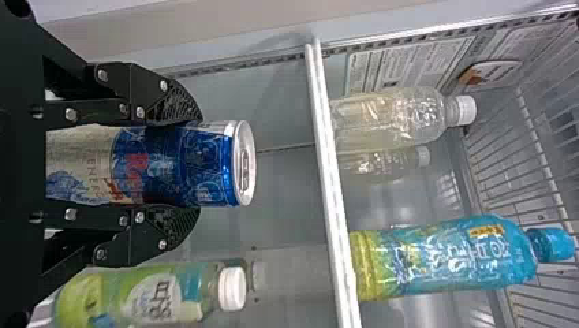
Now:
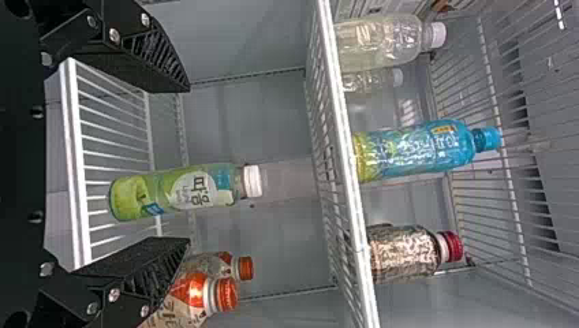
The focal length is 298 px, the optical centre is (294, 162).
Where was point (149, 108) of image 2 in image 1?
hidden
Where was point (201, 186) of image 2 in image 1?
[163, 295]
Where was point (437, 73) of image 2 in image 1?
[474, 149]
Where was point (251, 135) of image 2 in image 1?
[261, 216]
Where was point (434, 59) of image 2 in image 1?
[469, 133]
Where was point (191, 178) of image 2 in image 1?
[155, 282]
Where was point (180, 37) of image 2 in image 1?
hidden
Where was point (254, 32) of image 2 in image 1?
[258, 108]
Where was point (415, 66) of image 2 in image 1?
[447, 141]
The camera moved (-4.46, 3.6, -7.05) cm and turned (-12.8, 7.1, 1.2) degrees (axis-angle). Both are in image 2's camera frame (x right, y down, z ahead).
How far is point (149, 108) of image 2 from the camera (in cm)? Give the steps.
Match in image 1: hidden, so can't triangulate
Estimated depth ≈ 49.9 cm
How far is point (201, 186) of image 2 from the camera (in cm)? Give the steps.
Match in image 1: (163, 295)
Lens distortion: small
Corrected for the turn = (163, 295) rotated by (12.8, -7.1, -1.2) degrees = (130, 230)
Disparity in x = 130 - 201 = -71 px
Pixels from centre = 130 - 294 = -164 px
Depth = (focal length × move right - pixels from centre × move ahead) / disparity = (298 × (-4.46) - (-164) × (-7.05)) / (-71) = (-1329.08 - 1156.2) / (-71) = -2485.28 / (-71) = 35.0 cm
